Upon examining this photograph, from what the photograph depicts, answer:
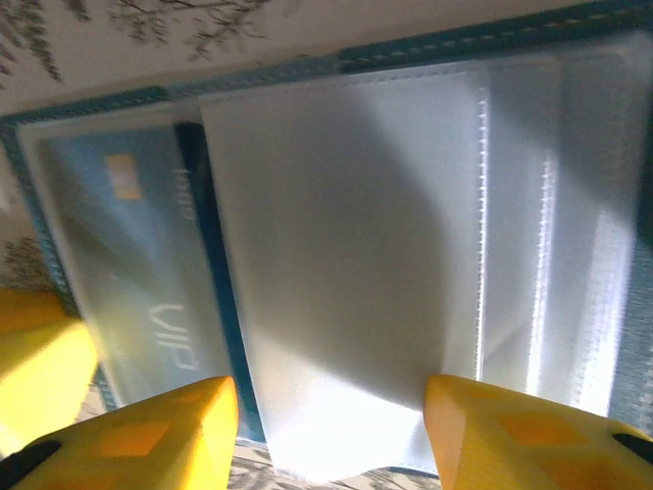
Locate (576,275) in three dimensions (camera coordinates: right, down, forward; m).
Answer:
(0.047, 0.006, 0.075)

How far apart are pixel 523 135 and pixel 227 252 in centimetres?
6.7

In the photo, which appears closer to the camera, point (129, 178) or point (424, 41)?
point (424, 41)

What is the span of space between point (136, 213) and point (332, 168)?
5.4cm

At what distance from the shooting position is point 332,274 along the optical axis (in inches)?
3.46

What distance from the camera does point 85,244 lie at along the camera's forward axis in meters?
0.109

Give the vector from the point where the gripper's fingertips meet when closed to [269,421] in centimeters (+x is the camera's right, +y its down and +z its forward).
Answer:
(-1.8, 1.4, 1.9)

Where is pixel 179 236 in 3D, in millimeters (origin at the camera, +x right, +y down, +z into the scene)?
(-37, -2, 98)

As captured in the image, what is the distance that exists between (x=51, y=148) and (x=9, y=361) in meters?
0.055

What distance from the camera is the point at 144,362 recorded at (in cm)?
11.9

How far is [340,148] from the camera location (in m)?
0.077

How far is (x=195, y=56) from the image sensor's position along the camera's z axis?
0.294 ft

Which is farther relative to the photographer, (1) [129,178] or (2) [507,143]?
(1) [129,178]

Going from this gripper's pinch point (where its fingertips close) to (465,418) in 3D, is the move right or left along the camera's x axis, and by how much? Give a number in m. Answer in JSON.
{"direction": "right", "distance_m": 0.023}

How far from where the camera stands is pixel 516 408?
2.84 inches

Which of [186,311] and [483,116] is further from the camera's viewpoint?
[186,311]

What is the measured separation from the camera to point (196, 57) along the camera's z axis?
0.090 metres

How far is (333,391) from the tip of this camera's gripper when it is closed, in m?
0.007

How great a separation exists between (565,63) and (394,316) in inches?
2.23

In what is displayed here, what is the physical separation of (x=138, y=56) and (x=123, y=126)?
0.018 m

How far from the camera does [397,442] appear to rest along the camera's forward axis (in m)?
0.103

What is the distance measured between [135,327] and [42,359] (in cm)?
2.3

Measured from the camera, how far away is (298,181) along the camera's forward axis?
82 mm

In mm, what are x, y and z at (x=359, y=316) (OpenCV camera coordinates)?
(7, 16, 90)

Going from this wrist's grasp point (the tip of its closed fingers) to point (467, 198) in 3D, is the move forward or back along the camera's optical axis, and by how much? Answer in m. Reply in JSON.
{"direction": "back", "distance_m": 0.018}
